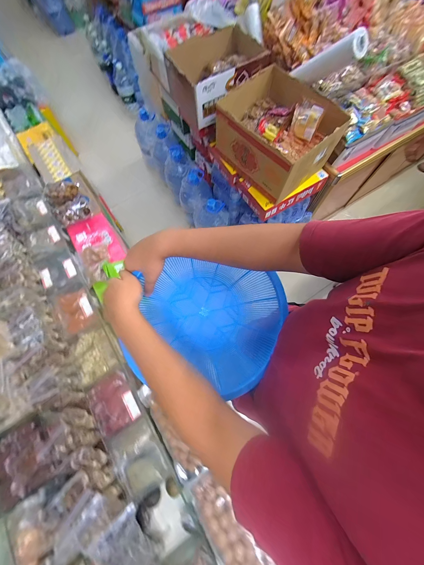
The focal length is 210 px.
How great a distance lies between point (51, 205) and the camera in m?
1.099

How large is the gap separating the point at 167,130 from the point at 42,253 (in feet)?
4.434

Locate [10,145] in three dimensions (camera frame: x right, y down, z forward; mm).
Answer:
(-1271, -863, 1350)

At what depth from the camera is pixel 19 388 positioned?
0.709 metres

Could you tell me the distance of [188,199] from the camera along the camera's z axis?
152.7 cm

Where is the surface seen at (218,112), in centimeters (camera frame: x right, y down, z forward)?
(2.8, -76.4, 96.3)

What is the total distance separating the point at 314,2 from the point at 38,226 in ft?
5.816

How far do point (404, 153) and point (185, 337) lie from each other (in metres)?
2.313

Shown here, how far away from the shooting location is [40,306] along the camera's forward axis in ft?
2.757

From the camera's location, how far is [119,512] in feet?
2.038

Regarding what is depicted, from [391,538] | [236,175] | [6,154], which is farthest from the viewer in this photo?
[6,154]

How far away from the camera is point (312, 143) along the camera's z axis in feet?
3.327

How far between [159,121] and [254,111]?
1176 millimetres

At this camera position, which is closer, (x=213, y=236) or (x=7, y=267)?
(x=213, y=236)

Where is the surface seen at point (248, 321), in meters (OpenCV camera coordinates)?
(0.094, 0.101, 0.558)

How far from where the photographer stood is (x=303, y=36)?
1022 millimetres

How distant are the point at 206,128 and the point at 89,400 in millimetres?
1432

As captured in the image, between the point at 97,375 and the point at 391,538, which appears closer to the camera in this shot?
the point at 391,538

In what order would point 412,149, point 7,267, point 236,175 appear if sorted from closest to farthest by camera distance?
point 7,267 → point 236,175 → point 412,149

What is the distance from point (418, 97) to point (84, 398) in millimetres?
1969

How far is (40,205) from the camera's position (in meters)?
1.079

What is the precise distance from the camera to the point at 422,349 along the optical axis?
0.183 metres

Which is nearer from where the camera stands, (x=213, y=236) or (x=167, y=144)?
(x=213, y=236)
